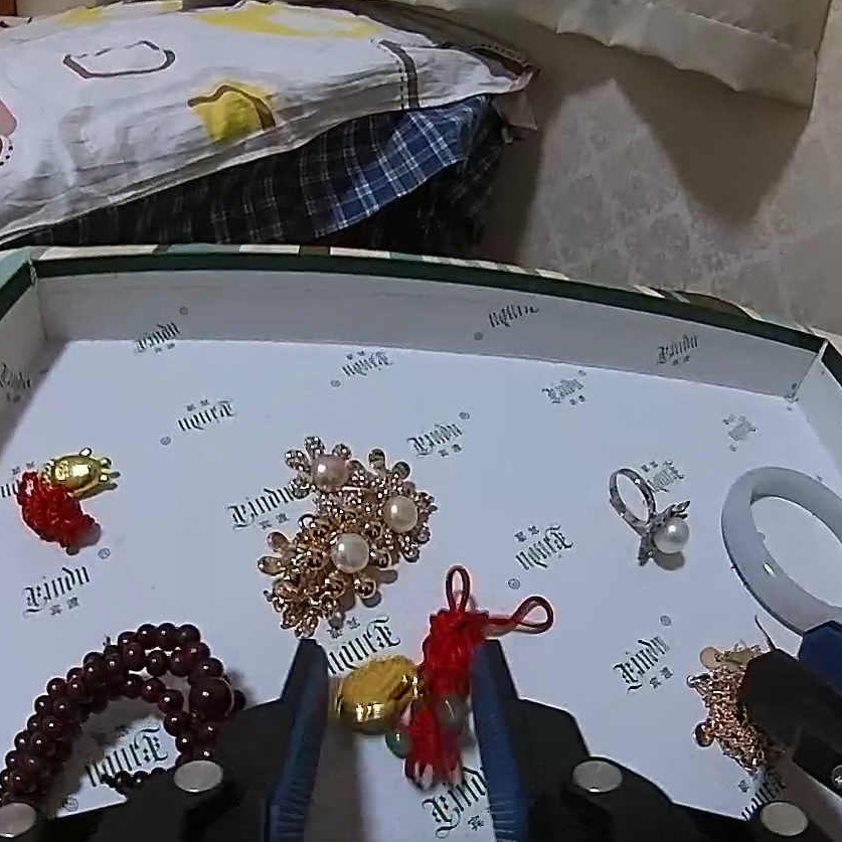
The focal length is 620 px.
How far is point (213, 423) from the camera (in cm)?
18.3
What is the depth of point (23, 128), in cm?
38.2
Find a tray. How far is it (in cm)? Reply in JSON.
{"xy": [190, 367], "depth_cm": 20.0}
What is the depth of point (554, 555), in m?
0.166
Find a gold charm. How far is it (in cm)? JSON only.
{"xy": [375, 694], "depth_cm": 12.5}
